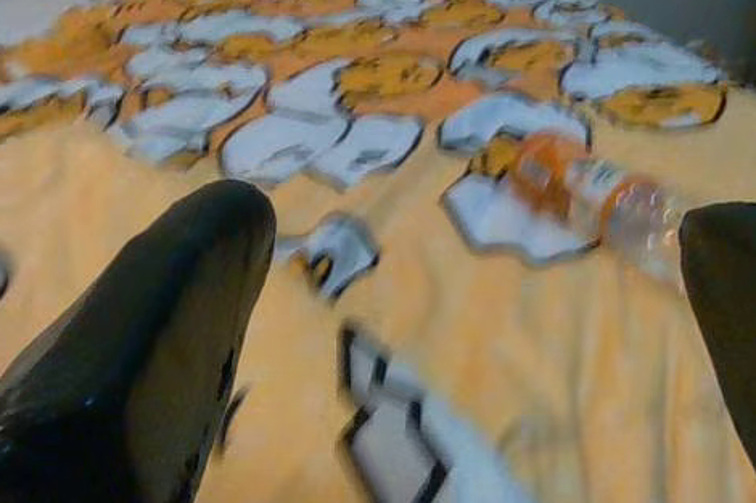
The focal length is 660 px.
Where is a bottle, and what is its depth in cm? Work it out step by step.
Location: (616, 206)
Edge pixels: (587, 239), (626, 170)
Size in the image = sqrt((626 - 587)^2 + (239 - 170)^2) = 79 px
Actual size: about 4.9 cm
Distance = focal length * actual size / size in the image = 660 * 4.9 / 79 = 40.9 cm
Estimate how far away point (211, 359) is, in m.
0.078
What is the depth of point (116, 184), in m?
0.374
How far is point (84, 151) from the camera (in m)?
0.412
